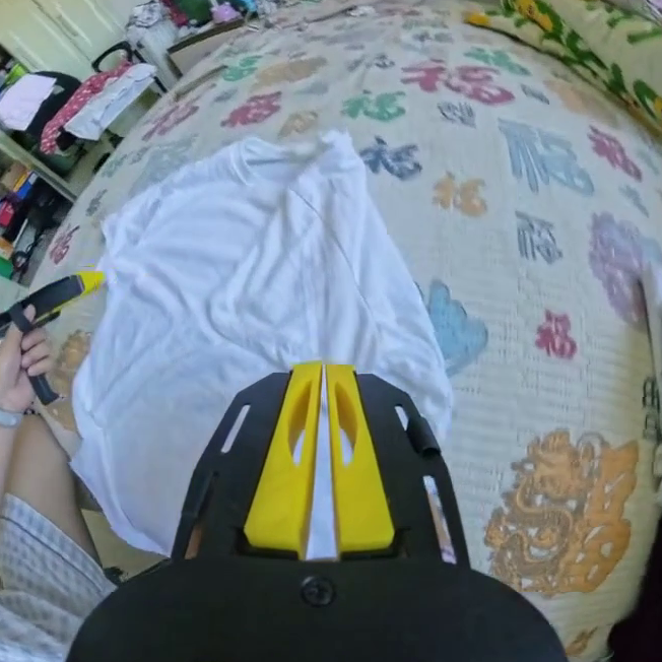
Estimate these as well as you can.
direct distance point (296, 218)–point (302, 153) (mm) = 125
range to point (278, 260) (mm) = 311
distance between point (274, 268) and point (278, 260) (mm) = 11
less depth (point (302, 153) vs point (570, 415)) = point (570, 415)
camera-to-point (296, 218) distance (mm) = 324
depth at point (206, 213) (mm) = 370
